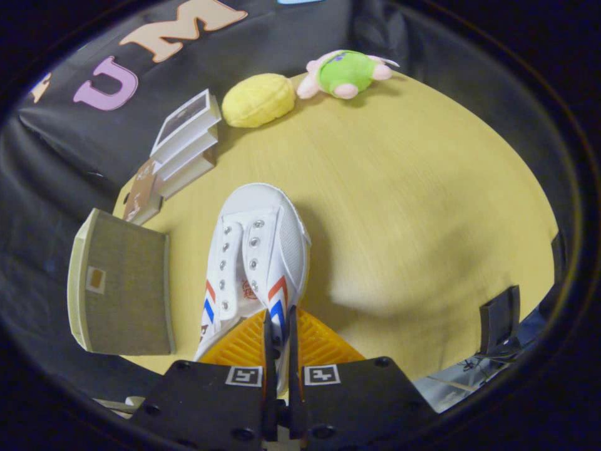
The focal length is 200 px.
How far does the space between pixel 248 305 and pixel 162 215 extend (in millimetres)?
395

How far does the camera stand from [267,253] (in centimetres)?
15.1

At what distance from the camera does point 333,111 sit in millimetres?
320

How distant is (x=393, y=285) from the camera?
0.635 feet

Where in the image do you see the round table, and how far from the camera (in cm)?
(409, 207), 21.9 cm

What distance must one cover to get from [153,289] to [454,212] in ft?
1.551

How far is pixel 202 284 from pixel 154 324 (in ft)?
0.426

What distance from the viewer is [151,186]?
1.338ft

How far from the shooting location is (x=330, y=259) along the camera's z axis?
230 mm

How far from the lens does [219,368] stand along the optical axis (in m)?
0.061

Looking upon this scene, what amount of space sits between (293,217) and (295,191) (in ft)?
0.431

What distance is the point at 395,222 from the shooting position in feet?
0.719

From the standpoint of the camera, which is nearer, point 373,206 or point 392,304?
point 392,304

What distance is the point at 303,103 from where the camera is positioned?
0.363 meters

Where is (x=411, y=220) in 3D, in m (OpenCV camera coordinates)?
(0.128, -0.007, 0.213)

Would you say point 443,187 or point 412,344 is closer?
point 412,344

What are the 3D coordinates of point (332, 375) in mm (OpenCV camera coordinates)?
(15, 68, 60)

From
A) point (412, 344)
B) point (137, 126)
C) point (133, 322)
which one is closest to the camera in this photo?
point (412, 344)
